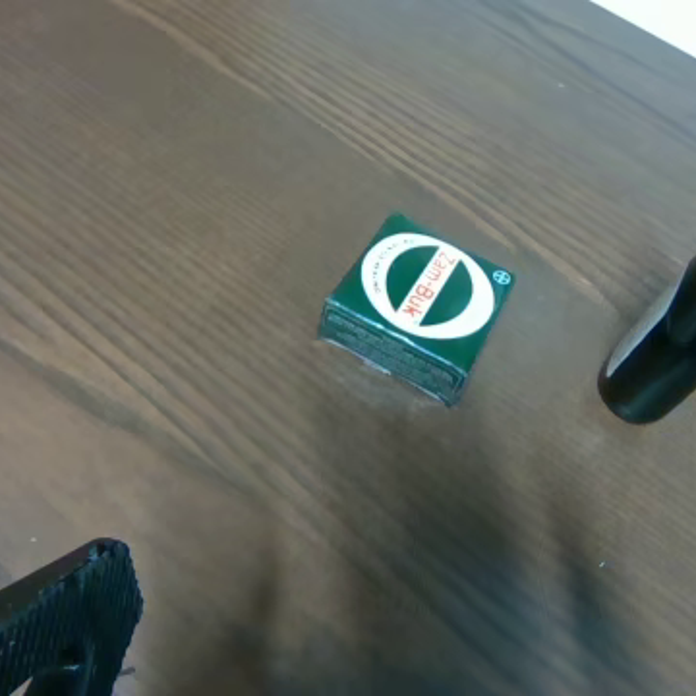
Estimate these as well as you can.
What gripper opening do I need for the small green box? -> 6.1 cm
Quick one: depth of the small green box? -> 25.1 cm
